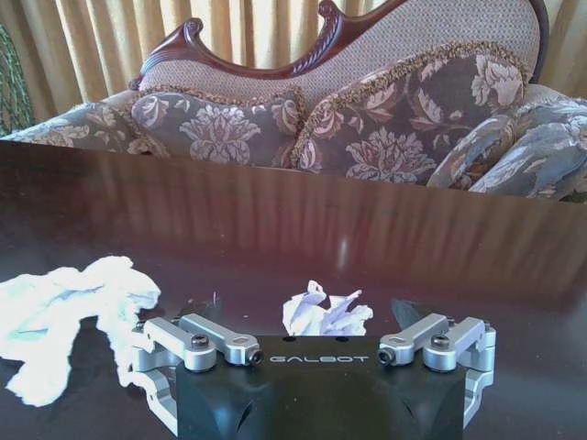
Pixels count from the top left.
Operator: Say whether point (x=522, y=25) sits closer to the lens than point (x=526, y=328) does.
Robot: No
Operator: Tell me how far into the scene point (x=458, y=268) sits, measured from the camera. I need it in mm. Answer in a sentence.
Robot: The photo places point (x=458, y=268) at a depth of 290 millimeters.
Operator: What's the range from the camera to point (x=499, y=373)? I need it in mm. Answer in a sentence.
Robot: The photo places point (x=499, y=373) at a depth of 214 millimeters.
